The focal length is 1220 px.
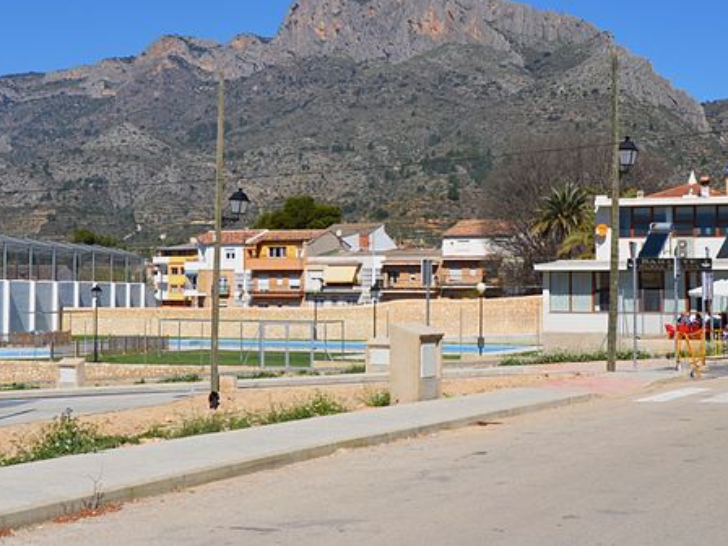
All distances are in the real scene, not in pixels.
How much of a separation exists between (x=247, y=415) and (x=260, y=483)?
635 centimetres

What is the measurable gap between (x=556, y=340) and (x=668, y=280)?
19.8 feet

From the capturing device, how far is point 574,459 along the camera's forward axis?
1452cm

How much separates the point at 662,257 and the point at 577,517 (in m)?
48.5

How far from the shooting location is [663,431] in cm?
1768

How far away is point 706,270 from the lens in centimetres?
3470

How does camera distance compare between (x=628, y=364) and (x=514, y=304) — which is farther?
(x=514, y=304)

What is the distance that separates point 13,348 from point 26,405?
93.1 ft

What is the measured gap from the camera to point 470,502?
1128 cm

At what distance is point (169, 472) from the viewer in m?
12.6

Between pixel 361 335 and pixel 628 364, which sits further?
pixel 361 335

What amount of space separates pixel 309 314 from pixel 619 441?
56.5 m

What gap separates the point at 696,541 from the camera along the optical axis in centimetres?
929

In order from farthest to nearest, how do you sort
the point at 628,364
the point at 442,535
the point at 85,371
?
the point at 85,371
the point at 628,364
the point at 442,535

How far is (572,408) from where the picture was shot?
2200cm

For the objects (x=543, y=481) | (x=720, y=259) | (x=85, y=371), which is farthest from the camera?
(x=720, y=259)

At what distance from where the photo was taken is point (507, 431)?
17876 mm

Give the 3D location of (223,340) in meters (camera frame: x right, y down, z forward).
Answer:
(-7.42, 3.56, 64.24)

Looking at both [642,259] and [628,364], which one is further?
[642,259]

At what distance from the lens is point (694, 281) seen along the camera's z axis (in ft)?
188

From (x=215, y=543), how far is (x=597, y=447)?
7538 millimetres

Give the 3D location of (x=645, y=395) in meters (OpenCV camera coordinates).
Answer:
(5.79, 2.52, 25.00)

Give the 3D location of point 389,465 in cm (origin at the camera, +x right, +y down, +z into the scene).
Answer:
(29, 223, 1410)
